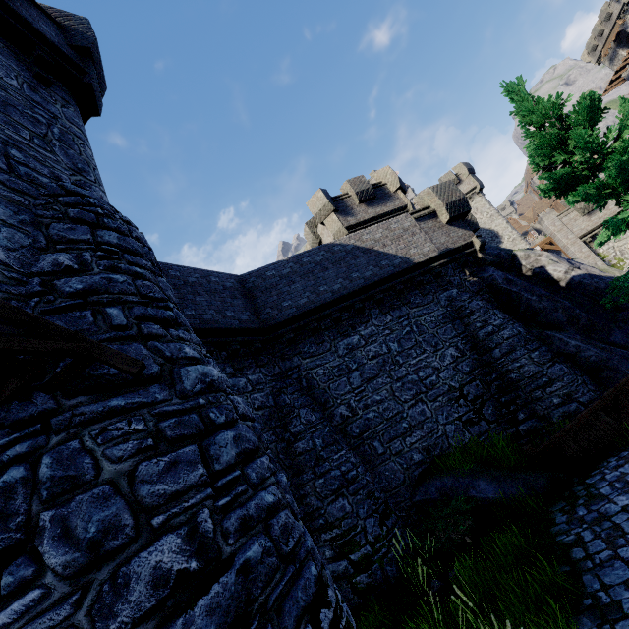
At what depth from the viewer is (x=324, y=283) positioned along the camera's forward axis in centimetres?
1257

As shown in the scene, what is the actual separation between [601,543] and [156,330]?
798cm

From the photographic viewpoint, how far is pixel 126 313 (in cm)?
446

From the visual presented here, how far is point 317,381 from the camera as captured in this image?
446 inches

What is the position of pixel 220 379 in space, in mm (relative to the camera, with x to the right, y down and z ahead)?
(-1447, 1007, 4848)

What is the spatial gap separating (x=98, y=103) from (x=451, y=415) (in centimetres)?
1459

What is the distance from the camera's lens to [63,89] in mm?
7855

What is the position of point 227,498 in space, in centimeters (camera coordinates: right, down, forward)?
(-96, 203, 346)

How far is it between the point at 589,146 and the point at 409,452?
11403mm

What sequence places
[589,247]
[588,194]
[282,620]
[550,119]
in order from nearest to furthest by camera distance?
[282,620]
[588,194]
[550,119]
[589,247]

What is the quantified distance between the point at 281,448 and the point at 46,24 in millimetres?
12933

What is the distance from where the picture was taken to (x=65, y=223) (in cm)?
509

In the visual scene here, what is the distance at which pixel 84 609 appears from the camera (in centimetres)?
236

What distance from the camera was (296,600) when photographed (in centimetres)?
339

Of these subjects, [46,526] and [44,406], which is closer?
[46,526]

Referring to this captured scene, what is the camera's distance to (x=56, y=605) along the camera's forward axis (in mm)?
2318

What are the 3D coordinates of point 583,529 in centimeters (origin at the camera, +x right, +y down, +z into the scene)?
(500, 400, 585)

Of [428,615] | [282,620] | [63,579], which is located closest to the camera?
[63,579]

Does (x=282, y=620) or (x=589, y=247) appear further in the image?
(x=589, y=247)

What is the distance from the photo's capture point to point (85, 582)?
2.46m

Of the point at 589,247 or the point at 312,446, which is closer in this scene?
the point at 312,446

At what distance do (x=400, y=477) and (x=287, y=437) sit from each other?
12.9 feet

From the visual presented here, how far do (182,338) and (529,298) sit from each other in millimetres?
13148
